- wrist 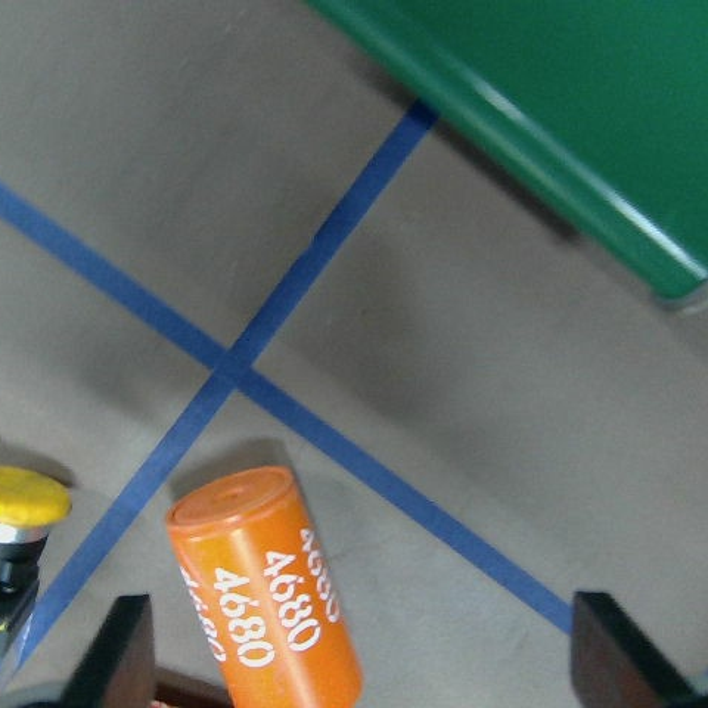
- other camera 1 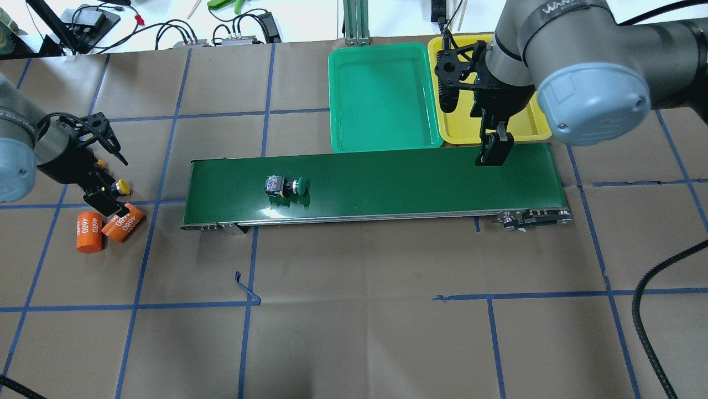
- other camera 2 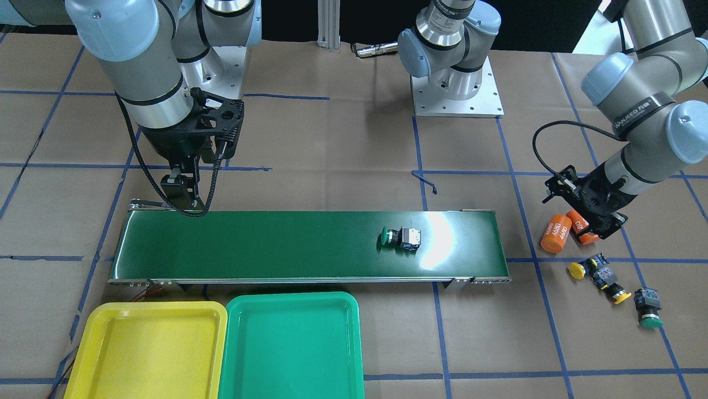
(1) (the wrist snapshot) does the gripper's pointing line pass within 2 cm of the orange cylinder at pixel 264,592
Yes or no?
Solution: No
